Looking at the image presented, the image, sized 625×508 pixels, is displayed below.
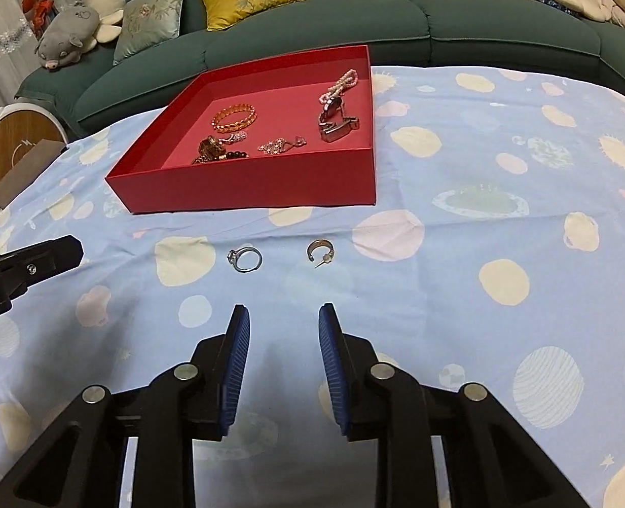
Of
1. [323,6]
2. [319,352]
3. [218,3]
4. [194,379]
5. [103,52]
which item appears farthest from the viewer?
[103,52]

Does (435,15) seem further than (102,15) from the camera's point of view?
No

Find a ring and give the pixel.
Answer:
(245, 258)

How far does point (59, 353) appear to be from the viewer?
0.18 m

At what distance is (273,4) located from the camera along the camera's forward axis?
3.008ft

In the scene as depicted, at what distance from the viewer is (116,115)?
37.94 inches

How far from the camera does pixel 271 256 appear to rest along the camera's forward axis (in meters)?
0.21

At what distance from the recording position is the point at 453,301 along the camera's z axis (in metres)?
0.17

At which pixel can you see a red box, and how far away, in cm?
[251, 191], 22.9 cm

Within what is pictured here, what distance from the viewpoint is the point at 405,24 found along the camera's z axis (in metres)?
0.68

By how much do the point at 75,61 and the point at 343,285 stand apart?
5.174ft

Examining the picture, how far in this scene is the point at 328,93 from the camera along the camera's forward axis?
337 millimetres

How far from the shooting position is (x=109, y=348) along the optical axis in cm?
18.4

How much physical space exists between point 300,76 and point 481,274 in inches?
13.17

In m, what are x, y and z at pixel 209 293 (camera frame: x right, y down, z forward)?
(-0.069, 0.027, 0.201)

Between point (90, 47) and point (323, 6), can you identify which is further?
point (90, 47)

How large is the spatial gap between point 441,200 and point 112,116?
1261 millimetres

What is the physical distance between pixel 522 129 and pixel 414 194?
161 mm

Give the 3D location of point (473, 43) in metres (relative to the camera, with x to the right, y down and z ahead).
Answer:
(0.484, -0.586, 0.659)
